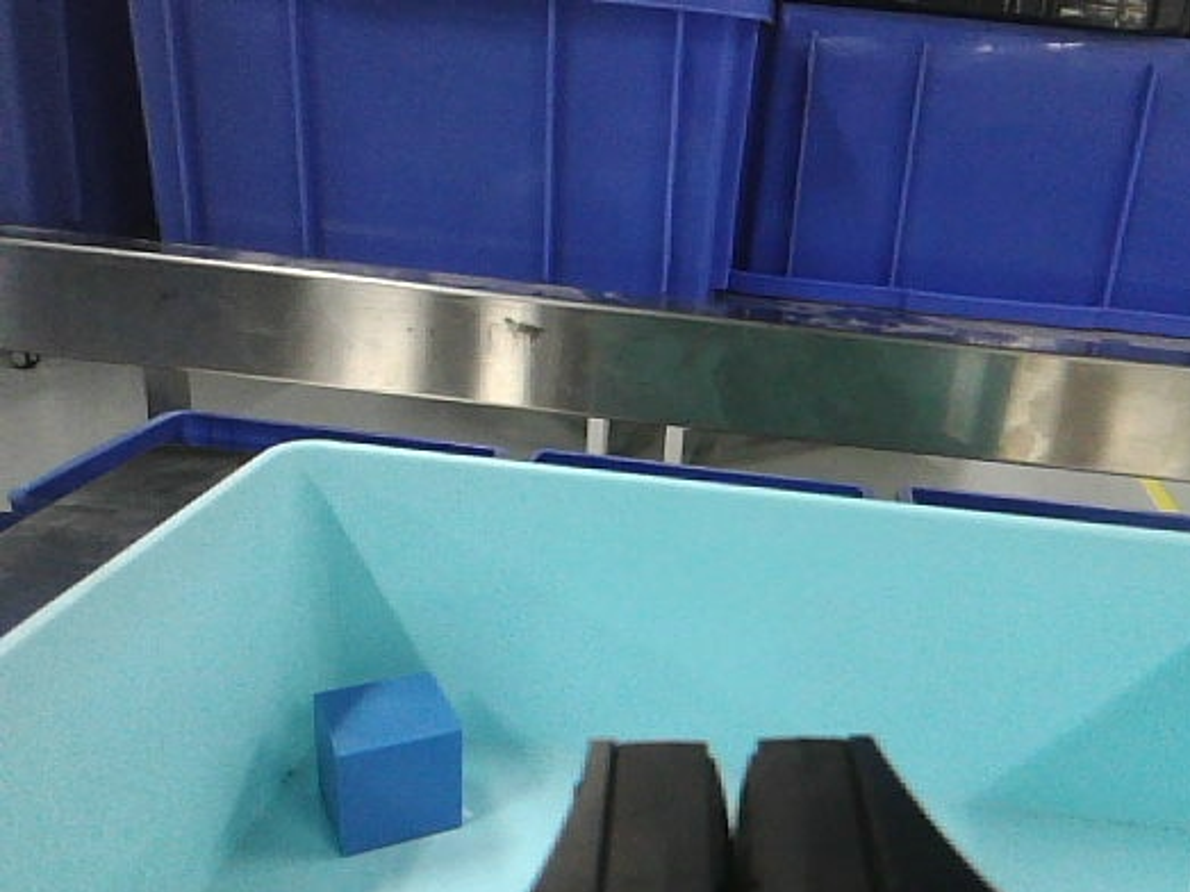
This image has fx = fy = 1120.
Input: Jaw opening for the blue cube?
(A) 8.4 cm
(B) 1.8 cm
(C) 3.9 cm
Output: C
